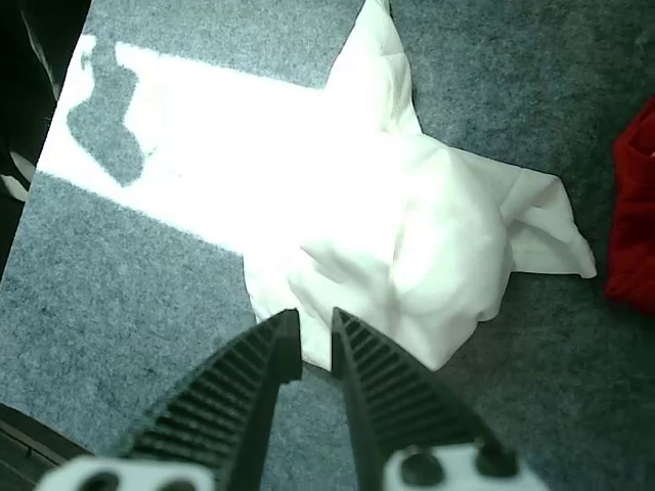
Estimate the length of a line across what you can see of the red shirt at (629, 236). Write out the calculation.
True size ≈ 10.0 cm
Edges: (629, 123), (629, 304)
Apparent size = 304 - 123 = 181 px
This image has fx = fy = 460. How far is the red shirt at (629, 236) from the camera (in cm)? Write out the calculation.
Distance = focal length × true size / apparent size = 460 × 10.0 / 181 = 25.4 cm
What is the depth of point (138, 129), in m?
0.36
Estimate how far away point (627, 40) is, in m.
0.27
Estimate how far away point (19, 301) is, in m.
0.38
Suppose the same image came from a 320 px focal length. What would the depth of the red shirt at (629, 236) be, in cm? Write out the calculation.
Distance = focal length × true size / apparent size = 320 × 10.0 / 181 = 17.7 cm
